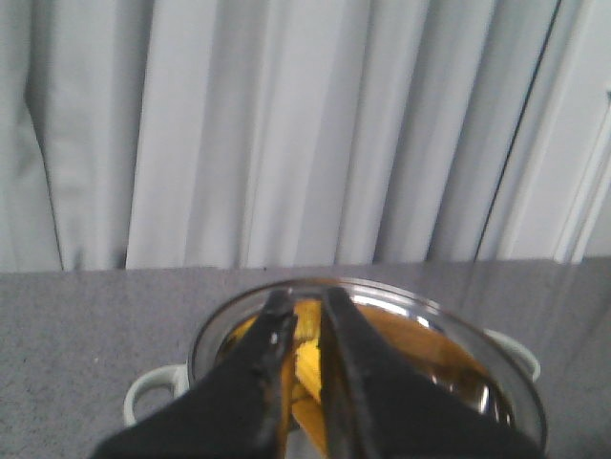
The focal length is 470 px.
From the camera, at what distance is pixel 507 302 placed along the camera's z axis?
75.0cm

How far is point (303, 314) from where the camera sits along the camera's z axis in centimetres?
40.5

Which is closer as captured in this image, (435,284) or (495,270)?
(435,284)

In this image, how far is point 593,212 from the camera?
3.024ft

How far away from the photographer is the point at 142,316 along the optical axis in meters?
0.57

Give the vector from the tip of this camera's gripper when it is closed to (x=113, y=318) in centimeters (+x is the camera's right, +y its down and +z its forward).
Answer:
(-22.8, 9.5, 44.5)

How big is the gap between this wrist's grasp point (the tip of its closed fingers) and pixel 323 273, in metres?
0.64

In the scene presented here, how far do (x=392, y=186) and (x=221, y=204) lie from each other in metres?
0.29

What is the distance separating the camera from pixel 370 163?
746mm

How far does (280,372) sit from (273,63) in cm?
61.2

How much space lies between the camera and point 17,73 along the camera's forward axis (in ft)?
1.81

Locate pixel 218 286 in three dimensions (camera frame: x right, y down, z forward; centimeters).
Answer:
(-12.4, 10.7, 66.4)

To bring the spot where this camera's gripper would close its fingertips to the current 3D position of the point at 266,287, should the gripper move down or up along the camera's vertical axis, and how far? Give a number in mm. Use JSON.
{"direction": "down", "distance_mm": 34}

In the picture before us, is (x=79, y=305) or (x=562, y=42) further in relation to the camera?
(x=562, y=42)

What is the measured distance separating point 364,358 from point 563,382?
1.997 ft

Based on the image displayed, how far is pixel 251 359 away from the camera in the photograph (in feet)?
0.27

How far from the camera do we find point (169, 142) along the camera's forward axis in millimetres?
622

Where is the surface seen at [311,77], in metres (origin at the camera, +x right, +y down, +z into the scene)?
(0.008, -0.181, 0.645)

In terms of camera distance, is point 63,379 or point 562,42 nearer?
point 63,379

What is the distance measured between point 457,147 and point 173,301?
52.7 centimetres

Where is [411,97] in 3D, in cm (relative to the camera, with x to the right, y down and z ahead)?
(16.5, -17.6, 73.5)

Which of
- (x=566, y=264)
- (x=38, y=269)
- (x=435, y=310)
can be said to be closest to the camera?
(x=435, y=310)

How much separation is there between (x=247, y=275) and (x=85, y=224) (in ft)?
0.77

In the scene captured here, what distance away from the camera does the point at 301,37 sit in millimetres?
628

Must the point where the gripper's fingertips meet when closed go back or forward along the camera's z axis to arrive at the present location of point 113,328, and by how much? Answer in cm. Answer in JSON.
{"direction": "forward", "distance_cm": 42.8}

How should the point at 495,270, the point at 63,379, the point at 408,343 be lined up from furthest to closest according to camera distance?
the point at 495,270, the point at 63,379, the point at 408,343

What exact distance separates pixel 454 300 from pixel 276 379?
69.9 cm
